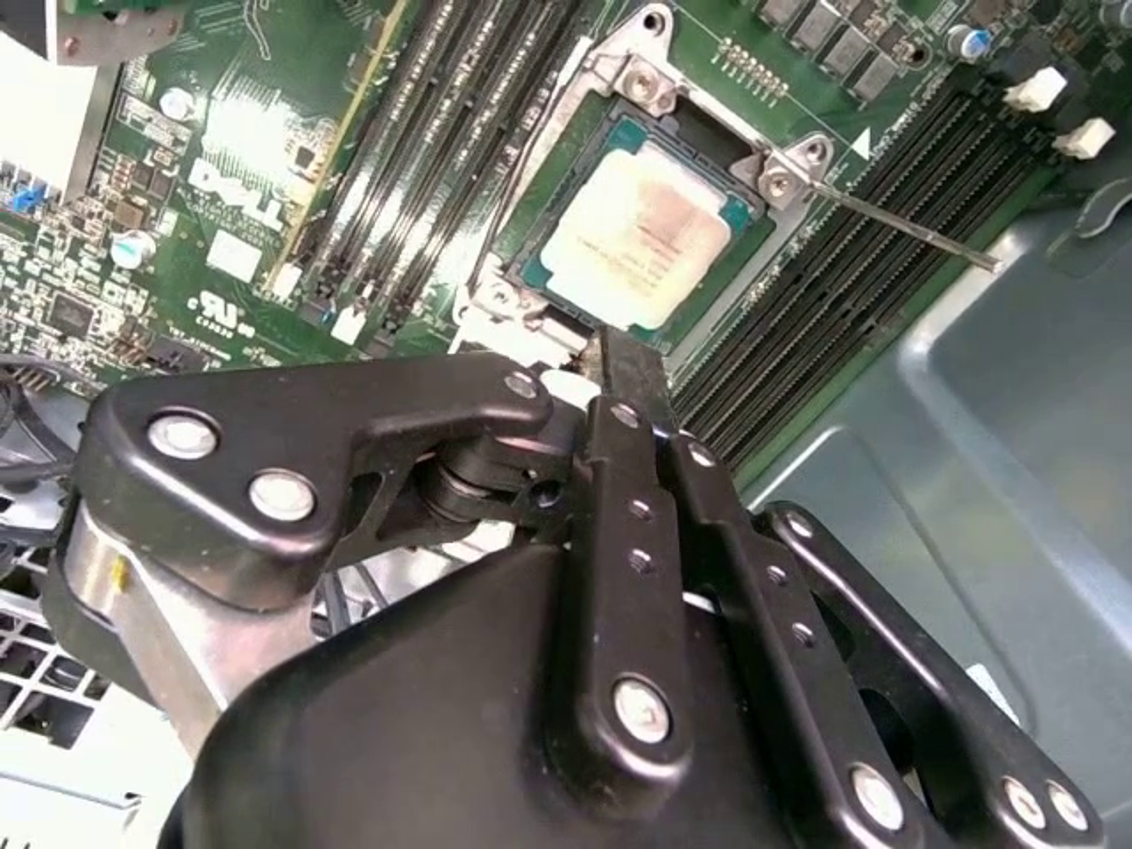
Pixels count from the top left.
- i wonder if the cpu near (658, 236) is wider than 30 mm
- yep
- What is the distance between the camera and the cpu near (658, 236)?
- I'd say 19 cm.
